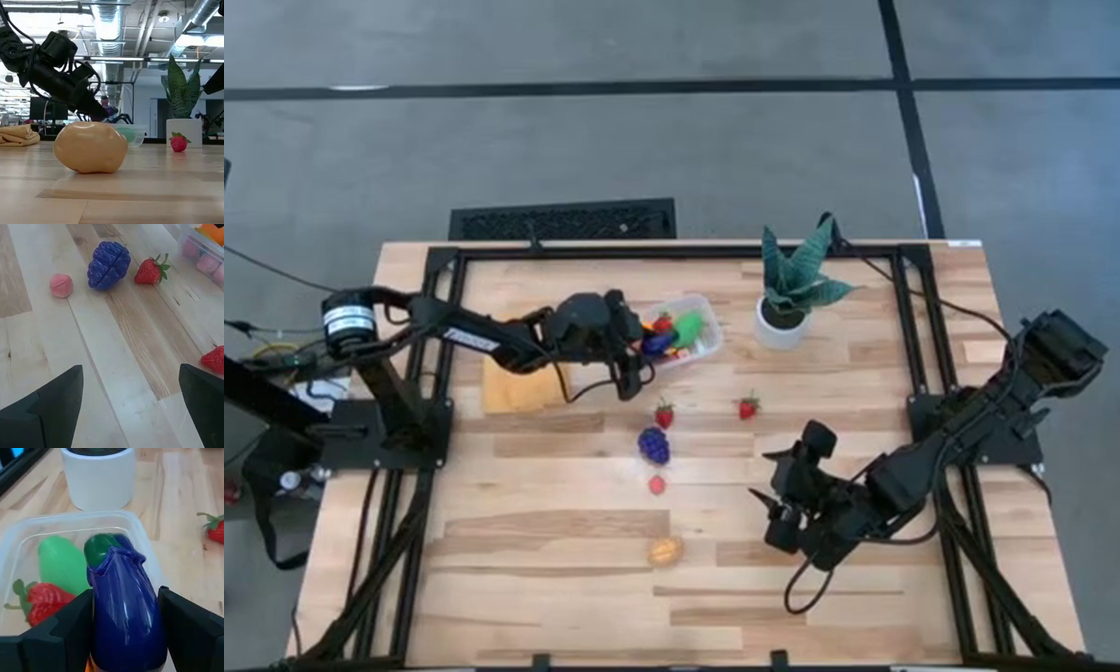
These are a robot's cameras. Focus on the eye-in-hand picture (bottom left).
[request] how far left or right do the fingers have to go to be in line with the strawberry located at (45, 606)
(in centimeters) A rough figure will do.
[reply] Left 5 cm.
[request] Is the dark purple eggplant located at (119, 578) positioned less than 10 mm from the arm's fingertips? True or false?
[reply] False.
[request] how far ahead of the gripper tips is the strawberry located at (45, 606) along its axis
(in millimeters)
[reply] 11 mm.
